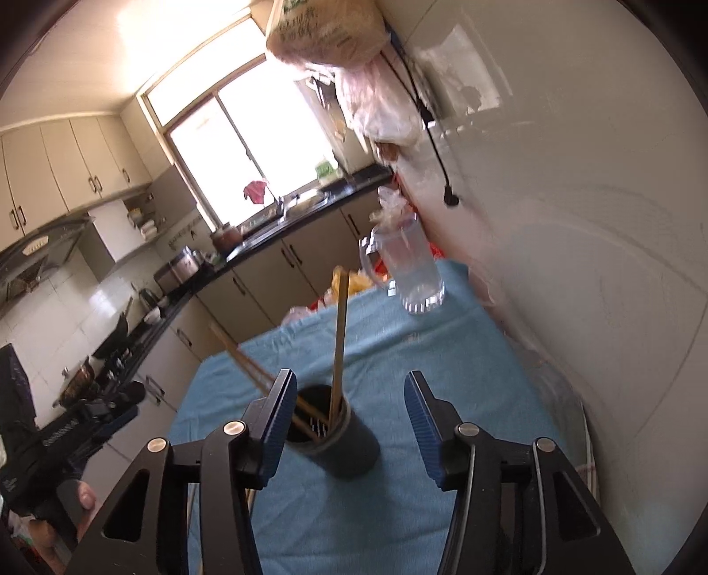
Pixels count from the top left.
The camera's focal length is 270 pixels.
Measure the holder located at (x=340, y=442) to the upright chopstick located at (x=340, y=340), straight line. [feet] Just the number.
0.3
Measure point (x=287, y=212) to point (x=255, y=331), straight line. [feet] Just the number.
2.7
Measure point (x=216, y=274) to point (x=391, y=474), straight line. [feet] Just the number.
5.3
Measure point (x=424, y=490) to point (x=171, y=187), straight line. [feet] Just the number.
7.9
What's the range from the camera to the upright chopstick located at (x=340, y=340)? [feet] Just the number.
0.8
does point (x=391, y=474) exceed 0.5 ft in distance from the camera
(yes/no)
Yes
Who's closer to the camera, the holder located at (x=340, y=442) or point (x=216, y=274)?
holder located at (x=340, y=442)
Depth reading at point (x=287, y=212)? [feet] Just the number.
5.2
